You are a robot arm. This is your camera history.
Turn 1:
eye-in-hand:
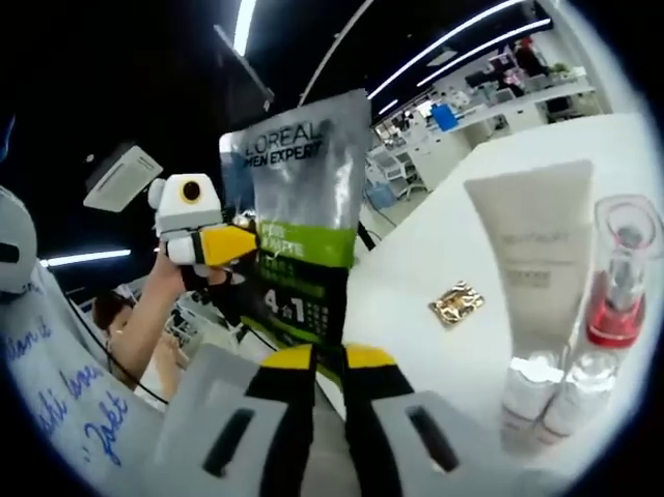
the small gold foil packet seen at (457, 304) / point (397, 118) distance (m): 5.43
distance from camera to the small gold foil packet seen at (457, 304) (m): 0.25
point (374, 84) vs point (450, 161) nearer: point (450, 161)
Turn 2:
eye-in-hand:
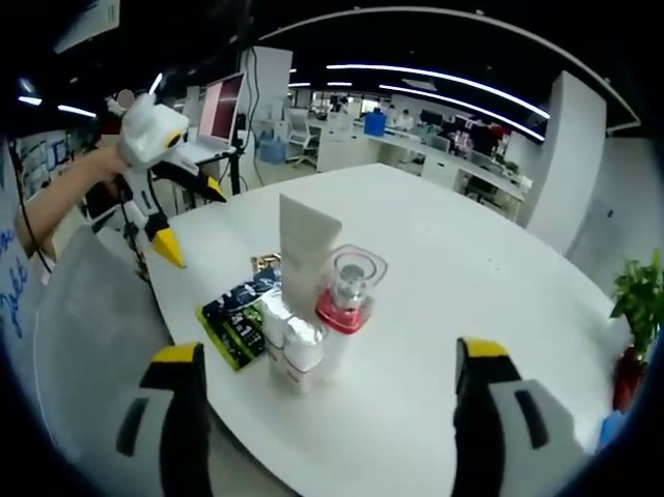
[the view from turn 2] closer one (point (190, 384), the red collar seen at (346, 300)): point (190, 384)
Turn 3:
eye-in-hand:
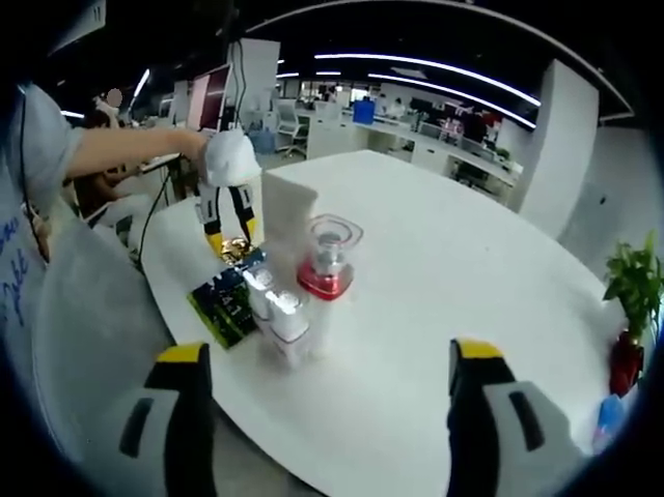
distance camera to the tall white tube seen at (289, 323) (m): 0.16
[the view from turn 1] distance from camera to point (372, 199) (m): 3.53
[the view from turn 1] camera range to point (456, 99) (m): 3.45
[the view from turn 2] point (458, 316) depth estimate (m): 0.31
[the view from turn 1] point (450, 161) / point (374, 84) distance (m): 3.24
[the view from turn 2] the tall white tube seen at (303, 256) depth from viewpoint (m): 0.16
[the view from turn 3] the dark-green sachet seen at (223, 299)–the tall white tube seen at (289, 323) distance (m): 0.17
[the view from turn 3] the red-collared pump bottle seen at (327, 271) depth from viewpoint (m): 0.15
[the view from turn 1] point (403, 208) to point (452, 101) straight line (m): 3.33
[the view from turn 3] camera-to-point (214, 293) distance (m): 0.28
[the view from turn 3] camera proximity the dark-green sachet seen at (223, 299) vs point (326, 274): point (326, 274)
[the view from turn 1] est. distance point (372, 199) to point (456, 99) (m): 3.30
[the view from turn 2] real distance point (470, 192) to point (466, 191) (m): 0.07
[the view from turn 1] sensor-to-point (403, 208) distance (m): 2.91
